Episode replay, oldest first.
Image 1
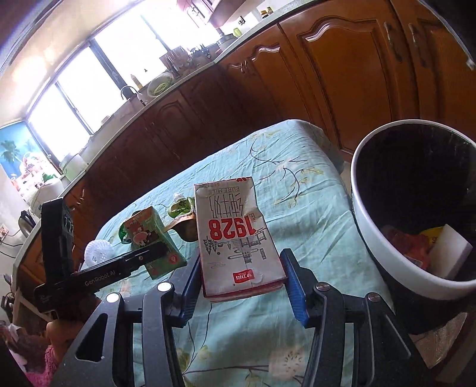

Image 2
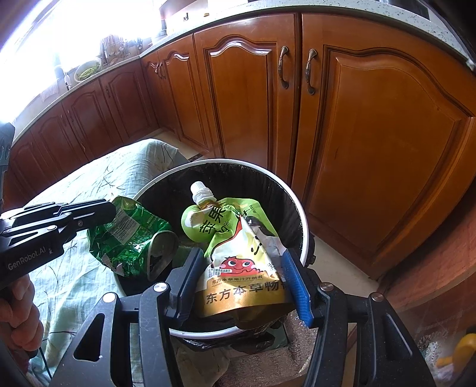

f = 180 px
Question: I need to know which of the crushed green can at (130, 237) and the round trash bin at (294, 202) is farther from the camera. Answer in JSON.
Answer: {"result": "round trash bin"}

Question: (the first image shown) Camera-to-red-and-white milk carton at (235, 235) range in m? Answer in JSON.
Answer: {"result_m": 0.115}

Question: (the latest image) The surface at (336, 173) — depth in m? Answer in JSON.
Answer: {"result_m": 0.419}

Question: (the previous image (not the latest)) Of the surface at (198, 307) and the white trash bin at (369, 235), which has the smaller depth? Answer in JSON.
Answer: {"result": "white trash bin at (369, 235)"}

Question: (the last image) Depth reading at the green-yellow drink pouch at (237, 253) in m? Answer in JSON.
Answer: {"result_m": 0.110}

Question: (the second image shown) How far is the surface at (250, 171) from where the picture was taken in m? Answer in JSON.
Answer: {"result_m": 0.213}

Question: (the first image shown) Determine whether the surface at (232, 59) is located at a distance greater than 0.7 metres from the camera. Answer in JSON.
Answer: {"result": true}

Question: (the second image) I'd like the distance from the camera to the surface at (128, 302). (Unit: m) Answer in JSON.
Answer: {"result_m": 0.065}

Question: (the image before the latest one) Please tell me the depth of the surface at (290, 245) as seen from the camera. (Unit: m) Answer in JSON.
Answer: {"result_m": 0.159}

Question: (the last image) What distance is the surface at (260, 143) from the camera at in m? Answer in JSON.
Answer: {"result_m": 0.578}

